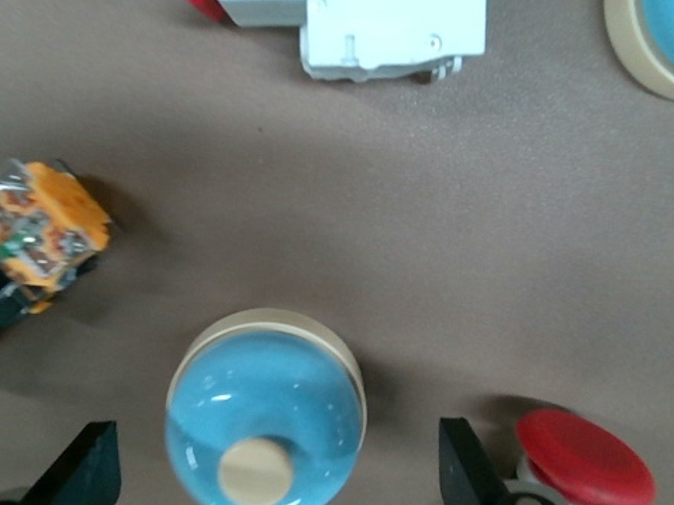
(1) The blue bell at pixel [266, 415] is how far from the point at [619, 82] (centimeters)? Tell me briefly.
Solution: approx 14.3cm
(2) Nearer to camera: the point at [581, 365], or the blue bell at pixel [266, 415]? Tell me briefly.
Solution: The blue bell at pixel [266, 415] is closer.
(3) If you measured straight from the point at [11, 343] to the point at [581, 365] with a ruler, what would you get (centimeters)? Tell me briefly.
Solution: About 19.0cm apart.
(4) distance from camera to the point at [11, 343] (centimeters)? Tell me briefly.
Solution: Approximately 17.8cm.
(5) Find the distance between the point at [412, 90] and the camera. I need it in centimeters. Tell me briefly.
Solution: Around 16.4cm.
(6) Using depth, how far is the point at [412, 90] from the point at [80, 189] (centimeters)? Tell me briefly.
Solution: Around 10.6cm.
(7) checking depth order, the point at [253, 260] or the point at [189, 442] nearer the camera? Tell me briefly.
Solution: That's the point at [189, 442].
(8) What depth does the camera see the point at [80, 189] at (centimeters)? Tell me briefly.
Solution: The camera is 16.3cm from the point at [80, 189].
